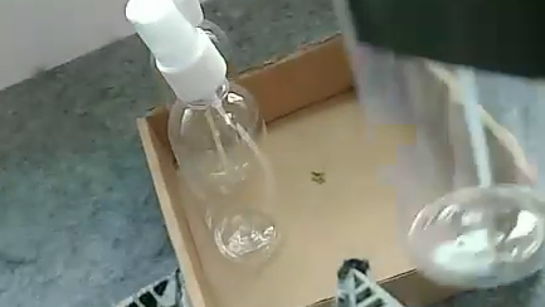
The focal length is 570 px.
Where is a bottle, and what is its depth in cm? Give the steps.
Pixel: (215, 126)
Endpoints: (169, 134), (257, 105)
Span in the image = √((257 - 169)² + (134 - 105)²) = 93 px
True span ≈ 4.0 cm
Distance from the camera = focal length · true span / span in the image = 570 · 4.0 / 93 = 24.5 cm
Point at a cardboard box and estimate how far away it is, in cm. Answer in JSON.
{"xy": [316, 214], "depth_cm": 29.9}
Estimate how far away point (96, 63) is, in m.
0.452
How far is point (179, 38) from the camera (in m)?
0.192
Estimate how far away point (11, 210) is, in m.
0.367
